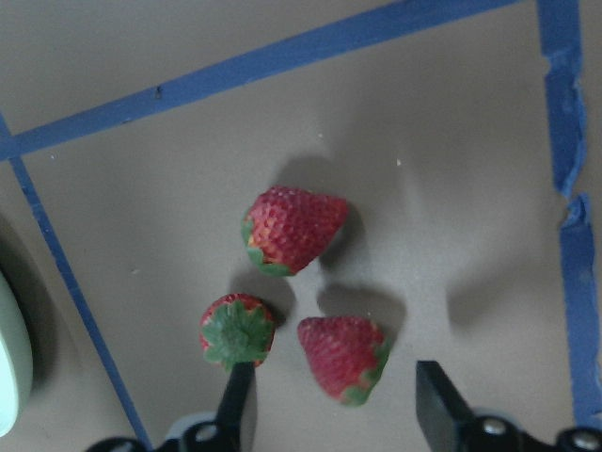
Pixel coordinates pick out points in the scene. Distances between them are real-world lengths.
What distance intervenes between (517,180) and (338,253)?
69mm

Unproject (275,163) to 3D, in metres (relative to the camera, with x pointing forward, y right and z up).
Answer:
(0.167, -0.010, 0.024)

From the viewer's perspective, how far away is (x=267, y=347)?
0.585 ft

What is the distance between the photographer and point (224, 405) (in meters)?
0.125

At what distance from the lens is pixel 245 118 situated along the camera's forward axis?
0.539 ft

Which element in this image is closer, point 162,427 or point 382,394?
point 382,394

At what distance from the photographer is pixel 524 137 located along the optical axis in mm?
133

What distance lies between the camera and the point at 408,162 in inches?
5.85

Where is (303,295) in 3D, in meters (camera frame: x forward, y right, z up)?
(0.185, 0.000, -0.029)

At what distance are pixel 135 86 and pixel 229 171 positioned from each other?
51mm

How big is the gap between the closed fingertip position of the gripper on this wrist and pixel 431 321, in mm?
44

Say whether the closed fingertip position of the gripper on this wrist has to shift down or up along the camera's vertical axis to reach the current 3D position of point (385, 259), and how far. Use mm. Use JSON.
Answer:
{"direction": "up", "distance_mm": 46}

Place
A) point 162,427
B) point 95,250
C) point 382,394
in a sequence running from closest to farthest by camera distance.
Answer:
1. point 382,394
2. point 95,250
3. point 162,427

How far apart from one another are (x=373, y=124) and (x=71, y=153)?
0.467 ft

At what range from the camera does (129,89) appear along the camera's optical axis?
178mm

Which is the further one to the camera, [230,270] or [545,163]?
[230,270]

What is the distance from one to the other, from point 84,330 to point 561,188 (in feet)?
0.805

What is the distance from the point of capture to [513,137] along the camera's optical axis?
0.441 feet

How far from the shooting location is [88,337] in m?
0.251

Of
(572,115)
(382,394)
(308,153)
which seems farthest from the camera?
(382,394)

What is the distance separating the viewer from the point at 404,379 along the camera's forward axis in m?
0.183

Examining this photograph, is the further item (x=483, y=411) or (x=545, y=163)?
(x=483, y=411)

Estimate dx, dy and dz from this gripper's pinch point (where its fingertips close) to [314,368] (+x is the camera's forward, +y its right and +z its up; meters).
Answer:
(0.010, -0.007, 0.003)

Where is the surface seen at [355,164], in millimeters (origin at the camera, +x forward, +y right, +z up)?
(156, 19, 22)

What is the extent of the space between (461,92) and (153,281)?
0.161 meters

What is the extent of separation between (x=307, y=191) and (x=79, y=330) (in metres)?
0.175

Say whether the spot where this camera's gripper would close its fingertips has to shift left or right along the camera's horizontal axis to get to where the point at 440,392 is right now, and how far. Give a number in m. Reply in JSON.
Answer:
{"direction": "right", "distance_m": 0.029}
